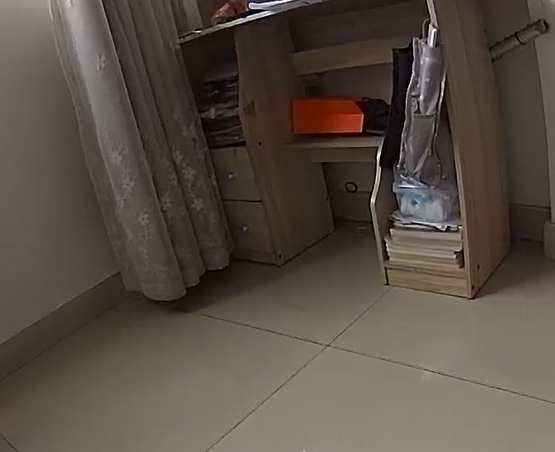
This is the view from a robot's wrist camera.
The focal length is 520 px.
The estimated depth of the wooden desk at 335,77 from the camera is 1.53 m.
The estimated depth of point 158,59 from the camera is 1.30 m.
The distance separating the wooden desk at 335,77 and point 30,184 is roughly 0.92 m.
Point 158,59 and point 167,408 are 0.86 m apart.
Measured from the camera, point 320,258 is 1.51 m away.
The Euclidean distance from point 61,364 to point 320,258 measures 0.78 m.
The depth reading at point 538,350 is 0.89 m.
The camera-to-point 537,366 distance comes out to 0.85 m.
